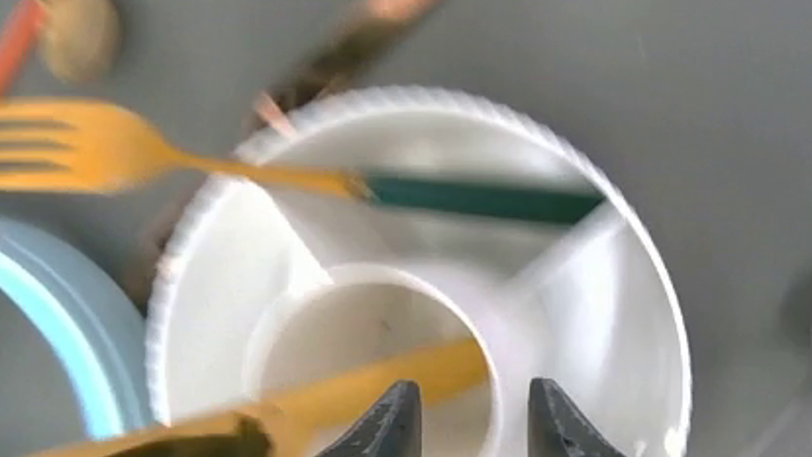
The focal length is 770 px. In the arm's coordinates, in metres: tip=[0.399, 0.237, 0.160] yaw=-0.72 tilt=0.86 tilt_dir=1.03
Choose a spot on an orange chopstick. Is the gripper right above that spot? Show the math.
Orange chopstick: at (24, 30)
Spot straight below the gripper: (556, 335)
Error right in the image ≈ -0.224 m
Error up in the image ≈ 0.123 m
Image right, in the arm's axes = (cos(yaw), sin(yaw)) = (cos(-0.72), sin(-0.72)) = (0.752, -0.659)
Image up, in the arm's axes = (-sin(yaw), cos(yaw)) = (0.659, 0.752)
Move = error right · image right + error up · image up = -0.224 · (0.752, -0.659) + 0.123 · (0.659, 0.752) = (-0.087, 0.240) m
New position = tip + move = (0.399, 0.237) + (-0.087, 0.240) = (0.312, 0.477) m
Length of the move = √((-0.087)² + 0.240²) = 0.255 m
Lined up (within 0.02 m)? 0.255 ≥ 0.02, so no
